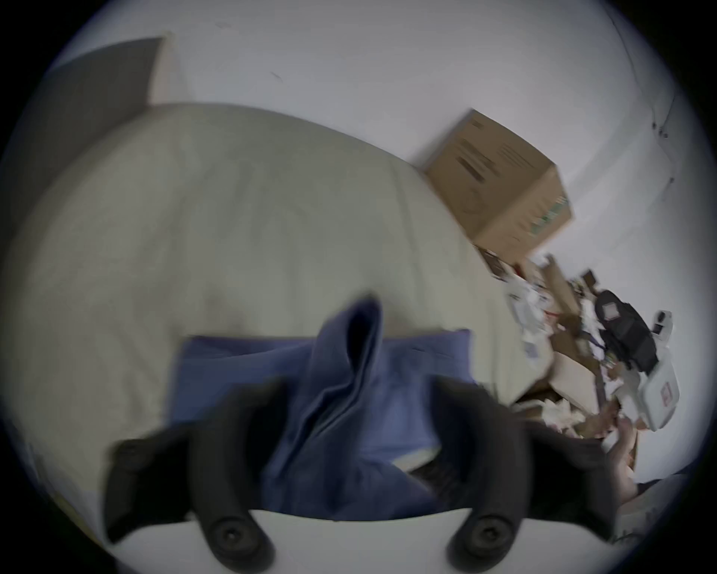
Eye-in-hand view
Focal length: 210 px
How much farther from the camera is the surface at (443, 120) than the surface at (268, 240)? No need to be exact. Don't use digits.
Fifty-four centimetres.
In the actual world, the surface at (263, 325) is how far from the surface at (481, 296)? No need to be exact. Don't use digits.
Sixty centimetres.
What's the straight distance from the surface at (208, 264) over to the surface at (443, 120)? No need to be exact. Don't use digits.
One hundred twenty-four centimetres.
What depth does the camera see the surface at (455, 242) at? No need to be exact. Don't use digits.
Seventy centimetres.
If I'm looking through this camera, how far away is the surface at (537, 320)? No need to be exact. Don't use digits.
Sixty-six centimetres.
distance camera the surface at (208, 264)
No need to be exact. Don't use digits.
Twenty-four centimetres.
Can you tell me which is farther away, the surface at (481, 296) or the surface at (263, 325)?
The surface at (481, 296).
Please give distance of the surface at (537, 320) from the surface at (455, 242). No need to be exact. Don't use digits.
Forty-eight centimetres.
